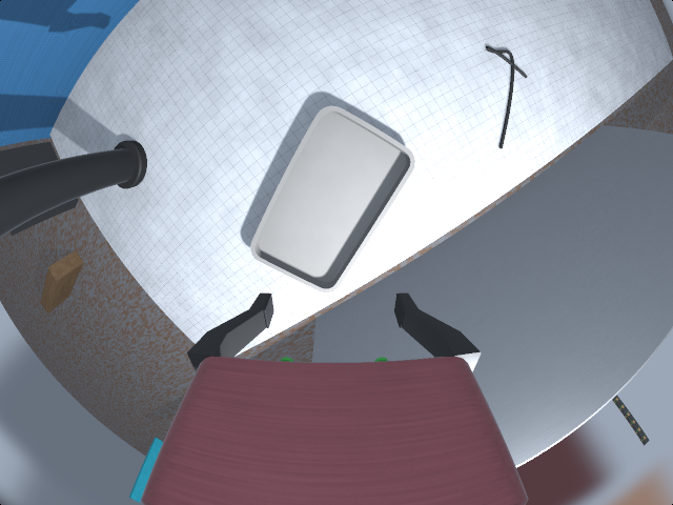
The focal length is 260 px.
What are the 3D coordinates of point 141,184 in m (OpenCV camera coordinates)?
(-0.361, -0.125, 0.378)

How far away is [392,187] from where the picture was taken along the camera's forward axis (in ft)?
1.271

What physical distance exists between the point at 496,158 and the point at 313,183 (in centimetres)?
31.5

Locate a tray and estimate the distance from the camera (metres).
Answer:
(331,199), 0.396 metres

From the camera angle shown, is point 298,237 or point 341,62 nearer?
point 341,62

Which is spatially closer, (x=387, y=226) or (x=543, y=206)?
(x=387, y=226)

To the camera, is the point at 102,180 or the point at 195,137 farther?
the point at 195,137

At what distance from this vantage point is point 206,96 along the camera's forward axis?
32.9cm

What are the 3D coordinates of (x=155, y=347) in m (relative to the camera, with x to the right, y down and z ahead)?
(-1.184, 0.621, 1.341)

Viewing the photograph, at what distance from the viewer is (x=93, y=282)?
1.160 meters

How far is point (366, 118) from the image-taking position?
35.2 cm

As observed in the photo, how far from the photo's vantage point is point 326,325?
1111 mm

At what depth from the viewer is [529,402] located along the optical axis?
1.207 ft

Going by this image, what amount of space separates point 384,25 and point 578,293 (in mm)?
724

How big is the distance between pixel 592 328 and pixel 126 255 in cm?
103.7

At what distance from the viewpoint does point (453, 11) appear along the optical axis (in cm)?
26.9

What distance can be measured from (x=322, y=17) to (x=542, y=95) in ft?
1.348

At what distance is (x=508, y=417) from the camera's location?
37.6cm
